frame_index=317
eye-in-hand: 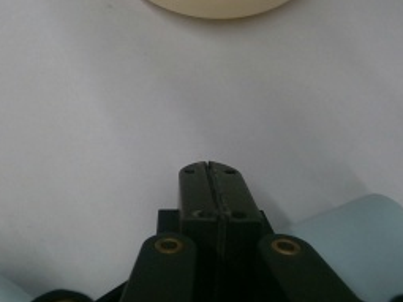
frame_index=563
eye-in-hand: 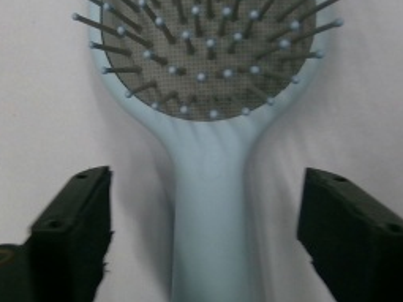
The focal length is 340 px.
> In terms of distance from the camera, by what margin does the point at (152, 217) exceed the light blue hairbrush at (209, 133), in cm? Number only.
2.9
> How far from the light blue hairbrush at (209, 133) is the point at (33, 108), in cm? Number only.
7.0
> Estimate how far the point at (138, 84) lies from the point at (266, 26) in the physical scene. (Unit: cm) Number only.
3.5
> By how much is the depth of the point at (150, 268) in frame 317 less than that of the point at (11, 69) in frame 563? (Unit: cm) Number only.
5.6
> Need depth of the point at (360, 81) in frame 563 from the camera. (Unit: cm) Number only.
11.9
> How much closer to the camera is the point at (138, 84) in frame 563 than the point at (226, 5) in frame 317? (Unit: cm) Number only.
4.3
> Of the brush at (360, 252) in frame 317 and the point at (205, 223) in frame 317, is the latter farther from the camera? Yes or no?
No
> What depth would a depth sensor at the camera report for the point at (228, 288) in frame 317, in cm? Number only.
7.7
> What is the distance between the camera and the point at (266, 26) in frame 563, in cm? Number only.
8.9
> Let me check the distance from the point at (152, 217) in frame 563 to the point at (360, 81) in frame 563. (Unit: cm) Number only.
8.4
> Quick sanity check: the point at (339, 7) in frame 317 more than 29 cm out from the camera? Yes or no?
No
